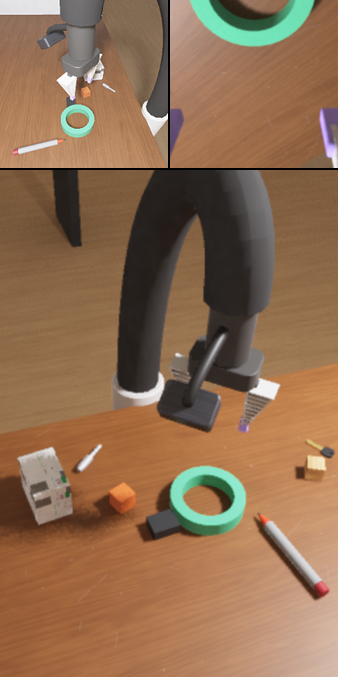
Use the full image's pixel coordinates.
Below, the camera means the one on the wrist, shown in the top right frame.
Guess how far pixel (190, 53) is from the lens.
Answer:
30.2 cm.
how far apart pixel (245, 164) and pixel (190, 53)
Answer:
19.0 cm.
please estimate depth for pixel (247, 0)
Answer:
26.2 cm.
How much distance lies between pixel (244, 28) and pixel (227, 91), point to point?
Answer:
9.8 cm.
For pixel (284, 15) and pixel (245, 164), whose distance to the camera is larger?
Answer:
Pixel (245, 164).
